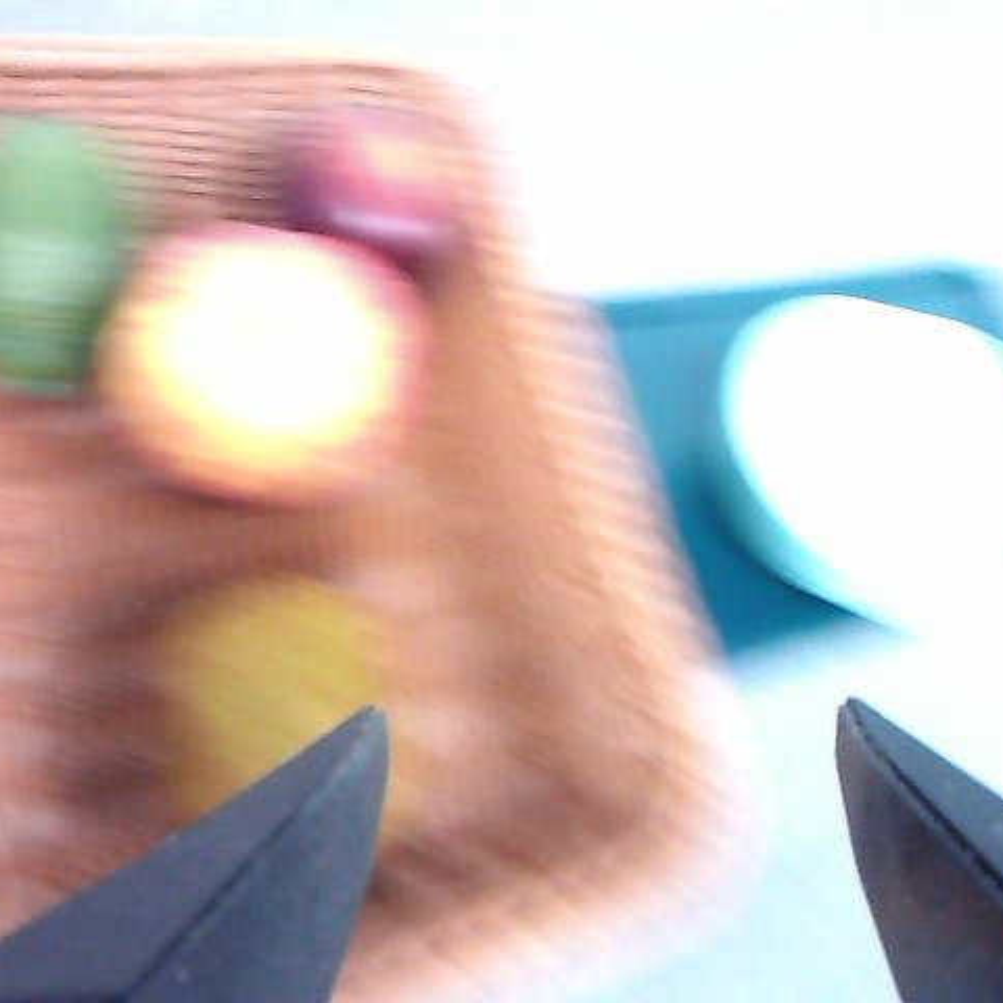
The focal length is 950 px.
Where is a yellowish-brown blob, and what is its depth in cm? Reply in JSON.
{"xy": [268, 669], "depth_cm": 22.5}
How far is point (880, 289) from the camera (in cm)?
43.7
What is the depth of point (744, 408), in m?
0.366
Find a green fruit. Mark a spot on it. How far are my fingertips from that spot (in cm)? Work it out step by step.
Where the fingertips would meet: at (623, 730), depth ≈ 12.3 cm
Green fruit: at (26, 251), depth ≈ 25.0 cm
Ahead = object depth - fingertip depth = 25.0 - 12.3 = 12.7 cm
Right of the fingertips ≈ -15.5 cm
Down from the fingertips ≈ -9.6 cm
Straight-line distance = sqrt(ahead^2 + right^2 + down^2) = sqrt(12.7^2 + (-15.5)^2 + (-9.6)^2) = 22.2 cm
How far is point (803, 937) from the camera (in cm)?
29.7
